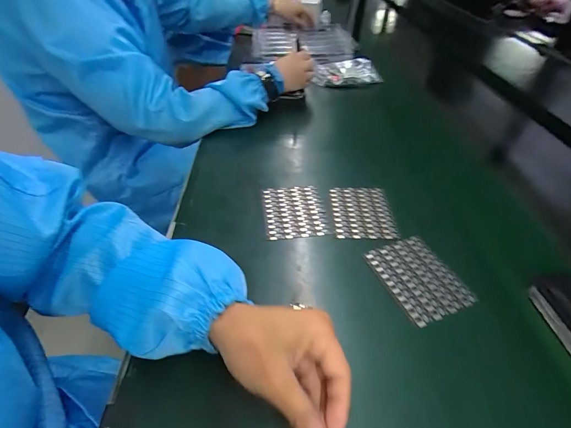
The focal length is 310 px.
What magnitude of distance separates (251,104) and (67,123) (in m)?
0.411

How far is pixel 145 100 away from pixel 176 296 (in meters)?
0.417

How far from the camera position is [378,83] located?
74.4cm

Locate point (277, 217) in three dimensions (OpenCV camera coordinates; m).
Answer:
(-0.010, 0.004, 0.417)

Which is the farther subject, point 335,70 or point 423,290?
point 335,70

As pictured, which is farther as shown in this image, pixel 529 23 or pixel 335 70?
pixel 529 23

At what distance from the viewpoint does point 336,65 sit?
82.8 cm

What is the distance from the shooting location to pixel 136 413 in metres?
0.255

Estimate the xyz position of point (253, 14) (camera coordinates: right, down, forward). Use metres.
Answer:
(-0.099, -0.611, 0.951)

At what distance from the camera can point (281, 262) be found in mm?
361

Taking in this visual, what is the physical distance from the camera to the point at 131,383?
27.0cm

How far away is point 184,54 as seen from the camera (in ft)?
4.458

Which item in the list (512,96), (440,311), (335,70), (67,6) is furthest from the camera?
(512,96)

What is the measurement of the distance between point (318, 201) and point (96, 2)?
45.9cm

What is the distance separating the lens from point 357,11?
3.177 feet

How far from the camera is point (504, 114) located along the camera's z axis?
1454mm

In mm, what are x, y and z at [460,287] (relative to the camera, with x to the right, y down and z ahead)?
(191, 81, 340)

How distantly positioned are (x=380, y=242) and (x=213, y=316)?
0.239 meters

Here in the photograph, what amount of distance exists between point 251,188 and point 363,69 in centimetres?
54.1

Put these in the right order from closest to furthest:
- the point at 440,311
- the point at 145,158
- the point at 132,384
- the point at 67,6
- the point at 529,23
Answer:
the point at 132,384, the point at 440,311, the point at 67,6, the point at 145,158, the point at 529,23

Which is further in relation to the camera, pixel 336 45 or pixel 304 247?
pixel 336 45

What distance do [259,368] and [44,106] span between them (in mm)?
717

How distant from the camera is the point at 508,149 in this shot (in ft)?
3.744
